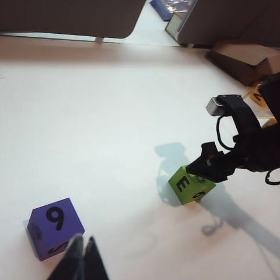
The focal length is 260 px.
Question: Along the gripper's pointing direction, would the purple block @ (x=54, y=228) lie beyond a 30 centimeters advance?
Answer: no

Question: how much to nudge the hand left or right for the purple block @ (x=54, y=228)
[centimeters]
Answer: 6.1 centimeters to the left

